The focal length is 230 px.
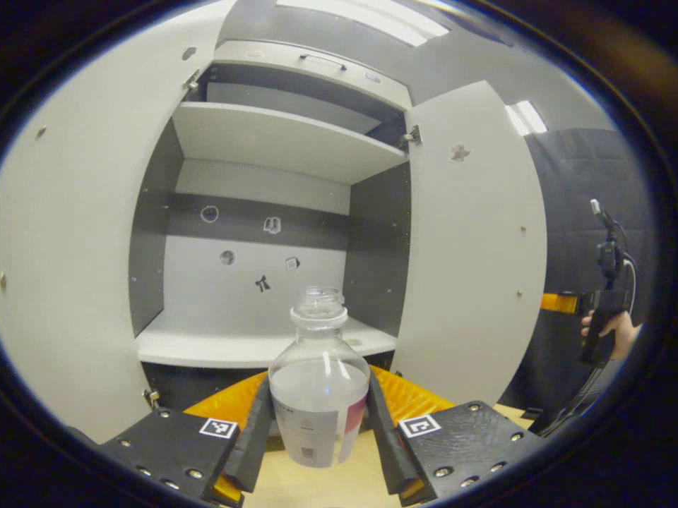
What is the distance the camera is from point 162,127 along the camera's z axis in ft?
0.670

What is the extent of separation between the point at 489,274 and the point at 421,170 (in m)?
0.279

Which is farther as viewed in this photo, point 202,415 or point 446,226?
point 446,226

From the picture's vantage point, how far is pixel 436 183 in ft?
1.309

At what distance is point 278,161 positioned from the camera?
54.1 cm

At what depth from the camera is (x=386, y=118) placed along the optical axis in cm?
52.2

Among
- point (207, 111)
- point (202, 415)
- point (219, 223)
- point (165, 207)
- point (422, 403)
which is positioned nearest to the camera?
point (202, 415)

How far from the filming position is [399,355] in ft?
1.366

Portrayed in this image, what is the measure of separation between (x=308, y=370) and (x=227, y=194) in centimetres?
56.0

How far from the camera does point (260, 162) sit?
0.537 metres

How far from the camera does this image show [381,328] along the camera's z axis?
0.501 metres

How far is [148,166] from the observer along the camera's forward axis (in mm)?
232

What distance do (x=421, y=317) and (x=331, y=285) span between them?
0.339 meters

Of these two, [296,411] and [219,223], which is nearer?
[296,411]

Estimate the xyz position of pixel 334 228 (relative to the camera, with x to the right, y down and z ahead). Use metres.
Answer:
(-0.013, -0.089, 0.681)

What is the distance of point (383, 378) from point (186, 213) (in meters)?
0.579

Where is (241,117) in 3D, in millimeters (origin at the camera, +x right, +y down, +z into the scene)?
(-171, -293, 319)

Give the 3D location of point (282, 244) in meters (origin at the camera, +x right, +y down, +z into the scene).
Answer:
(-0.153, -0.030, 0.602)

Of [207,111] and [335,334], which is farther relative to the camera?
[207,111]

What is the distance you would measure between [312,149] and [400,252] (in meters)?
0.334

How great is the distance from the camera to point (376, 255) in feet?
1.847

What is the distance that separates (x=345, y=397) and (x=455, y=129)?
0.501m

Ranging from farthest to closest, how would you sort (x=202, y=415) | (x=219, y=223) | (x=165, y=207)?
(x=219, y=223) → (x=165, y=207) → (x=202, y=415)
